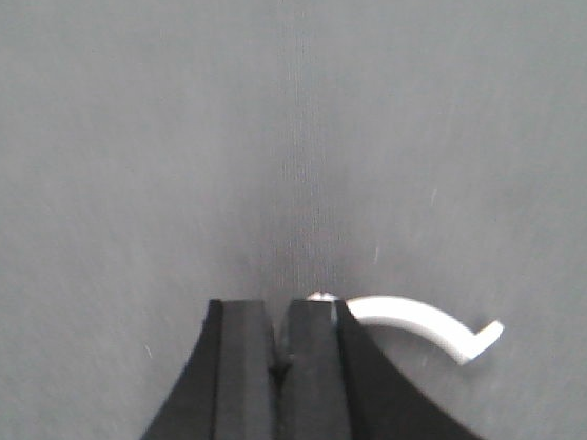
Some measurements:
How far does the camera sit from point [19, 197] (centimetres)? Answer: 34.7 centimetres
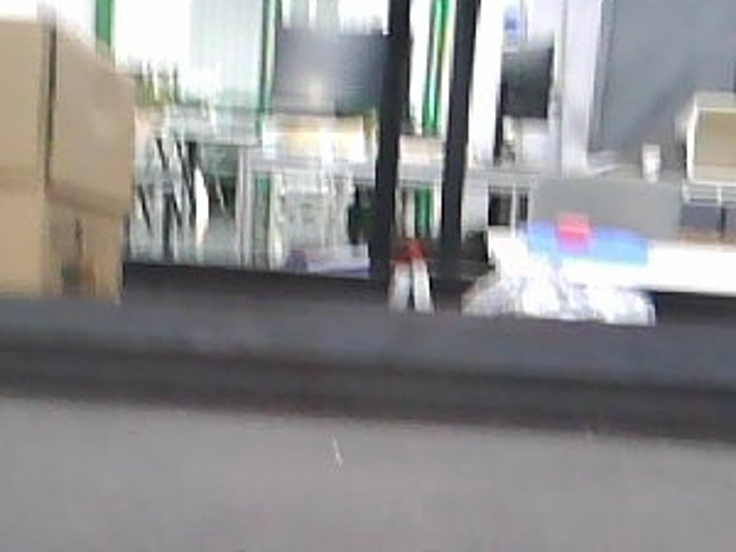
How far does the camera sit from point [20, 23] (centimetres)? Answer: 95.7 centimetres
